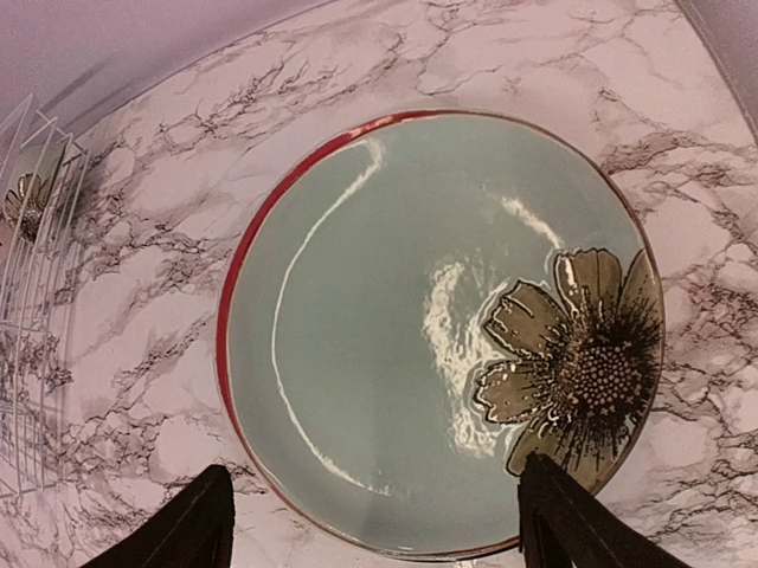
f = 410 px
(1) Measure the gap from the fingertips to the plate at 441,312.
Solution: Around 10 centimeters.
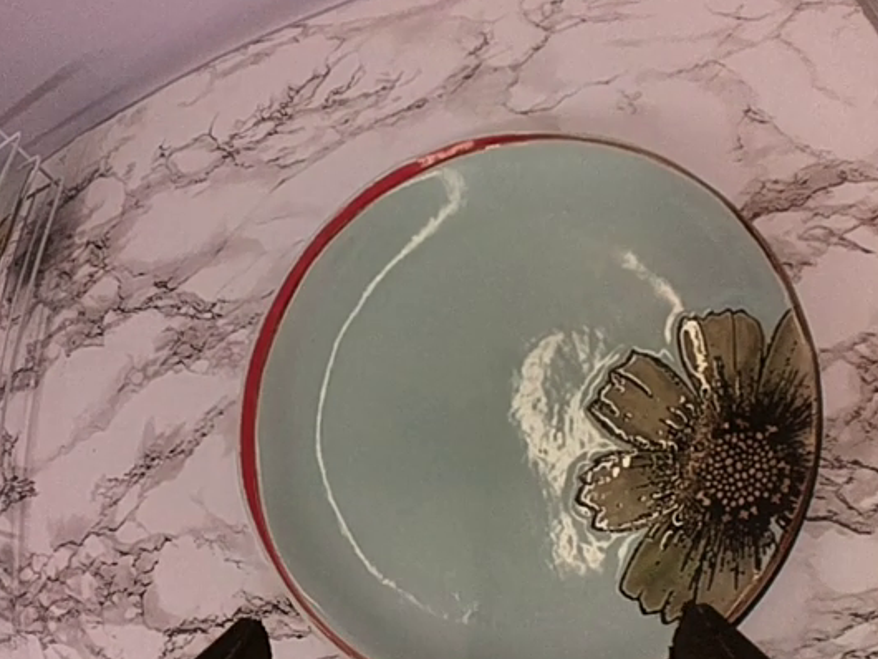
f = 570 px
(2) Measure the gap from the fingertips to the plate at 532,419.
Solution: Around 11 centimeters.
